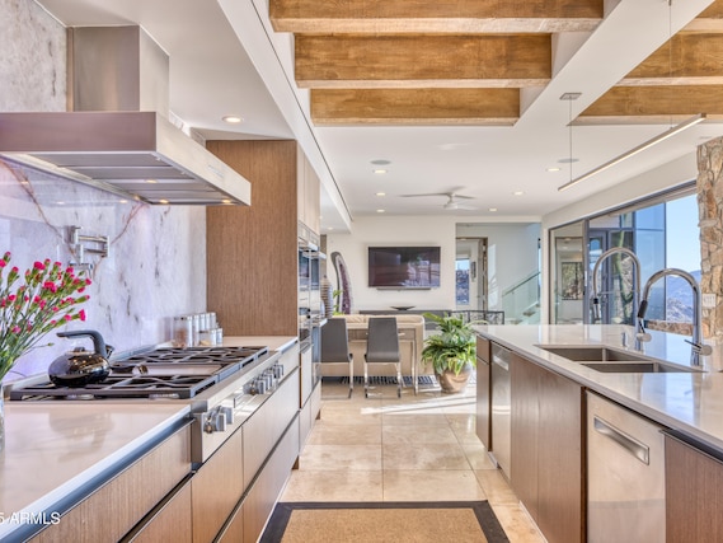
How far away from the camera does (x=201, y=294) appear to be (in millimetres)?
3213

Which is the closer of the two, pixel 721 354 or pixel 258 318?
pixel 721 354

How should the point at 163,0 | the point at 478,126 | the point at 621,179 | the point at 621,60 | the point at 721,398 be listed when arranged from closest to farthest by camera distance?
the point at 721,398, the point at 163,0, the point at 621,60, the point at 478,126, the point at 621,179

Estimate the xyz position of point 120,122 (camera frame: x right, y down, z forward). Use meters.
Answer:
(-0.71, -0.44, 1.51)

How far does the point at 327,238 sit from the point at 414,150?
5203mm

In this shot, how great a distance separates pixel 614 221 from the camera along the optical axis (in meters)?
7.04

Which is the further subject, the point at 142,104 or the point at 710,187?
the point at 710,187

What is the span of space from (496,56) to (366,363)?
3381 mm

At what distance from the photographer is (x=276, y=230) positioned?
3252mm

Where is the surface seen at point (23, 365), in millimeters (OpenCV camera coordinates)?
(-1073, 299, 1635)

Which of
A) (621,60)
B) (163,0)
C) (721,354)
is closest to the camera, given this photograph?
(163,0)

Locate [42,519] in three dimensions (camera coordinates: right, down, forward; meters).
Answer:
(-0.51, 0.40, 0.83)

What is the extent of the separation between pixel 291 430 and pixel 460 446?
1.35m

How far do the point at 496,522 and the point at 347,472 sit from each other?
3.34 ft

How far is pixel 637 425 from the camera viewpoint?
54.3 inches

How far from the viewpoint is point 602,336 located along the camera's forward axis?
2917 mm

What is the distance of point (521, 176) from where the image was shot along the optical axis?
19.1 ft

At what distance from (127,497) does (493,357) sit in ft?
7.83

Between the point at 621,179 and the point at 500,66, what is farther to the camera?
the point at 621,179

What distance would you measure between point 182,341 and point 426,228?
7.33 m

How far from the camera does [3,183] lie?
158 centimetres

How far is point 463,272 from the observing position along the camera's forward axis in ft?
36.4

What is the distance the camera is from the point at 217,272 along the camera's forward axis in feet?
10.8
